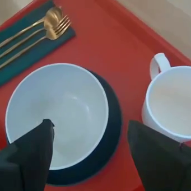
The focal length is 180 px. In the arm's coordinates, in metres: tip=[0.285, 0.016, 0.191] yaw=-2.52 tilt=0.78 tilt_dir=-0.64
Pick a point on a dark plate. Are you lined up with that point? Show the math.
Dark plate: at (112, 134)
Going straight down, the gripper lands at: (117, 155)
Gap right in the image ≈ -0.002 m
Gap up in the image ≈ 0.026 m
Image right, in the arm's axes = (cos(yaw), sin(yaw)) = (cos(-2.52), sin(-2.52)) = (-0.813, -0.582)
Image up, in the arm's axes = (-sin(yaw), cos(yaw)) = (0.582, -0.813)
Move = gap right × image right + gap up × image up = -0.002 × (-0.813, -0.582) + 0.026 × (0.582, -0.813) = (0.017, -0.020) m
Target = tip + move = (0.285, 0.016) + (0.017, -0.020) = (0.302, -0.004) m
Distance to move = √(0.017² + (-0.020)²) = 0.026 m
Lined up (within 0.02 m)? 0.026 ≥ 0.02, so no
